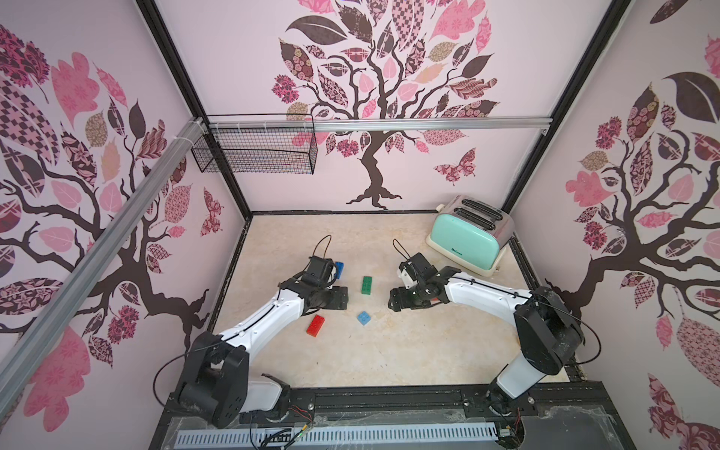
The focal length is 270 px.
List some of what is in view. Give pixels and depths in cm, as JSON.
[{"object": "red lego brick", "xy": [314, 328], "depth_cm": 88.0}, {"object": "black base rail", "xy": [577, 406], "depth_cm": 75.5}, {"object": "white slotted cable duct", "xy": [483, 432], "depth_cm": 71.8}, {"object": "long green lego brick", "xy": [367, 282], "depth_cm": 99.1}, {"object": "mint green toaster", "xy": [476, 234], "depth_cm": 92.5}]
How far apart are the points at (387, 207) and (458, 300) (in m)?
0.714
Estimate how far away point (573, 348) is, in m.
0.474
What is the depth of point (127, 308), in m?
0.646
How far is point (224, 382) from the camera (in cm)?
41.3
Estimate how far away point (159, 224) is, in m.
0.745
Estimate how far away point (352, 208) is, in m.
1.270
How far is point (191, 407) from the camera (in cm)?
42.1
